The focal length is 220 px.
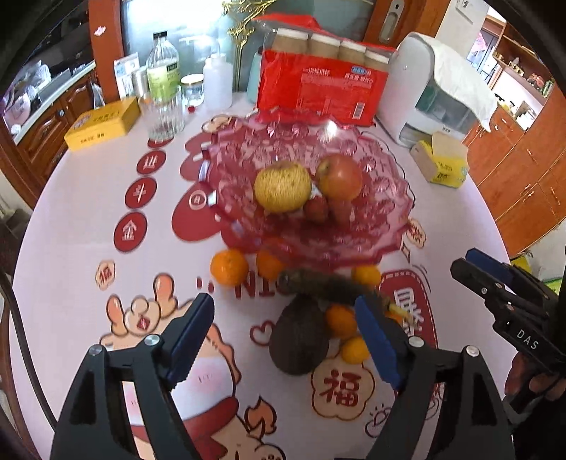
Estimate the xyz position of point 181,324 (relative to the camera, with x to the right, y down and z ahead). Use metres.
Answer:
(-0.044, 0.037, 0.084)

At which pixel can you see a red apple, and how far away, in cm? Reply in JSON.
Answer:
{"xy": [340, 177], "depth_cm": 26.9}

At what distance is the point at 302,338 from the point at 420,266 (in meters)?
0.23

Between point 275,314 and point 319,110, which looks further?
point 319,110

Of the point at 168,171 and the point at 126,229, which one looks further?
the point at 168,171

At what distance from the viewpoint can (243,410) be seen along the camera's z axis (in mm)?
172

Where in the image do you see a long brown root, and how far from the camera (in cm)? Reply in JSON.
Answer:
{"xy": [325, 283], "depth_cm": 21.1}

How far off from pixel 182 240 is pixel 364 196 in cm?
25.8

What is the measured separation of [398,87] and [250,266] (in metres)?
0.49

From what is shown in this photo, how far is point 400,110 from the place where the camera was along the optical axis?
1.213 feet

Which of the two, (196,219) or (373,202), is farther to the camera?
(373,202)

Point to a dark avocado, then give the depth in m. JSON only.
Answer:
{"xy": [299, 340], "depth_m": 0.173}

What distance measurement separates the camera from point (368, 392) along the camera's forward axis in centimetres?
19.5

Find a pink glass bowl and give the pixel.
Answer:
[382,212]

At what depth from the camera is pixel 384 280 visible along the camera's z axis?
0.27 m

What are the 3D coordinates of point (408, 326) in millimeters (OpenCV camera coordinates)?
(171, 116, 241)

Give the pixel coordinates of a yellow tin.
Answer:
(103, 124)

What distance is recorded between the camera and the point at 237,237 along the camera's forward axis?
0.26m

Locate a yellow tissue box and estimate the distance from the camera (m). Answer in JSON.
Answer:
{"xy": [440, 161], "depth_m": 0.363}

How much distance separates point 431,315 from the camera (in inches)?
9.95

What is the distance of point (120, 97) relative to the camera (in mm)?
336

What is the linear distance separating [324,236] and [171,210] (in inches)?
8.05

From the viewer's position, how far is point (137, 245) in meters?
0.24
